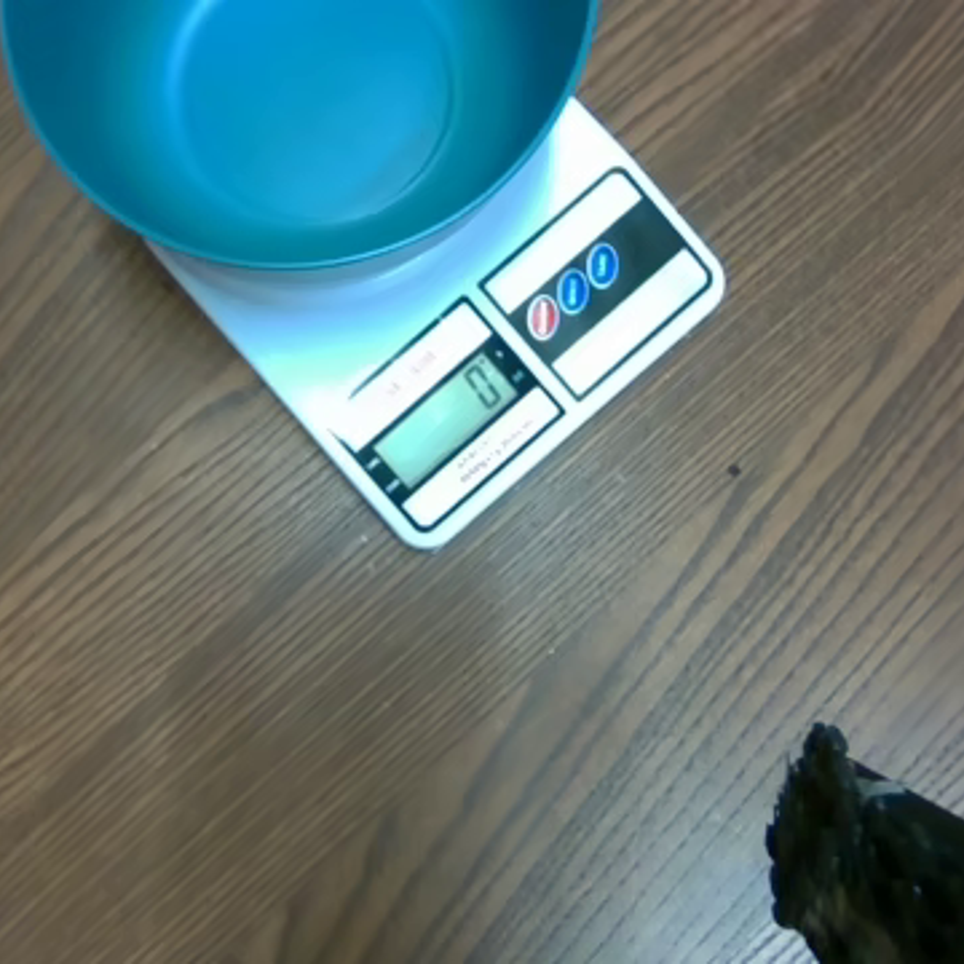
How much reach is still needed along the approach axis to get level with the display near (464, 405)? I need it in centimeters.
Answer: Around 22.3 cm
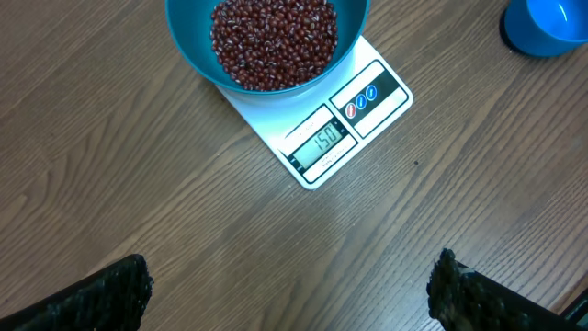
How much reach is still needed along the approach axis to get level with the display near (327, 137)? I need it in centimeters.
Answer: Around 22.5 cm
